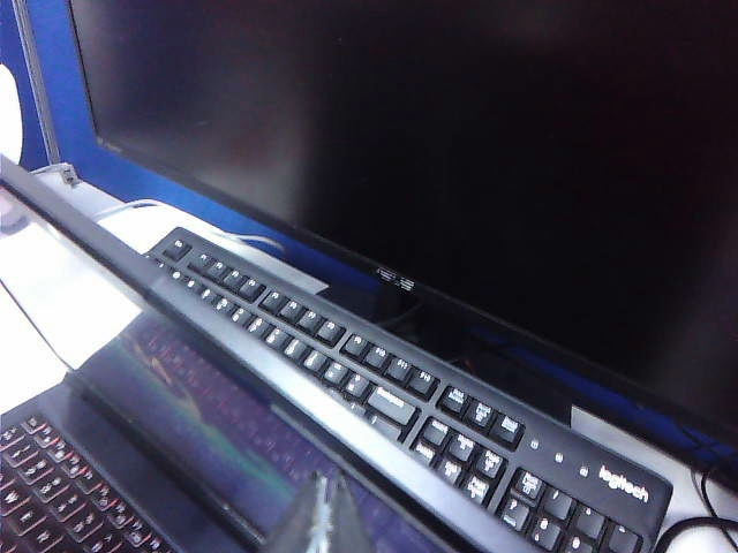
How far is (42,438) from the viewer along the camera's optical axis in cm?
34.4

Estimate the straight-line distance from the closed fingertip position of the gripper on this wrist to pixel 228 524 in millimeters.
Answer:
248

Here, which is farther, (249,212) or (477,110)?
(249,212)

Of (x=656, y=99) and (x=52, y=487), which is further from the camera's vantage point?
(x=52, y=487)

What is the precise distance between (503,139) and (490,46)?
0.041m

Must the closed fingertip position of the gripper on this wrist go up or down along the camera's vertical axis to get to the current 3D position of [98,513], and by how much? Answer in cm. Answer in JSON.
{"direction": "down", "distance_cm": 10.2}

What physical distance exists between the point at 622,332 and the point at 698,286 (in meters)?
0.043

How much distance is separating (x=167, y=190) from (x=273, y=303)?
34.5 centimetres

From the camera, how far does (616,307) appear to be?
25.4 cm

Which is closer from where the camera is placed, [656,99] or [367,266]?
[656,99]

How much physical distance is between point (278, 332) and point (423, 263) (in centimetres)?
14.8

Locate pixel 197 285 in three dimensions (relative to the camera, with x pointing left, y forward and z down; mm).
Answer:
(150, 442, 9)

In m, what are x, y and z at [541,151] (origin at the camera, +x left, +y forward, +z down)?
(-0.075, 0.239, -0.056)

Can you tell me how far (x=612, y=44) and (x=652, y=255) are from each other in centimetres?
9.1

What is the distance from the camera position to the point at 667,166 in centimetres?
21.3

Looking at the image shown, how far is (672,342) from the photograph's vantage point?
0.807ft

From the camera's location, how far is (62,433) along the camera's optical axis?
13.72 inches

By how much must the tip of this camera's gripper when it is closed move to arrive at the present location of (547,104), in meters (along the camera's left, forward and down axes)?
(-0.083, 0.132, -0.111)

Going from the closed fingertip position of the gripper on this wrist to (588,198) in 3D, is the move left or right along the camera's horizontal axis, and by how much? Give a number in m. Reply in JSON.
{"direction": "right", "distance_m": 0.105}

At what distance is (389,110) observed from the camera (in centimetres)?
27.5

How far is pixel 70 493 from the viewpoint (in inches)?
12.41

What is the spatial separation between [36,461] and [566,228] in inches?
13.54

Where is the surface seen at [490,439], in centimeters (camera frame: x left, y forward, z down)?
(-7.5, 34.2, 10.7)

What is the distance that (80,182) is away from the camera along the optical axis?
798 millimetres

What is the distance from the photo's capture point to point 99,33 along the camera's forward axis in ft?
1.277
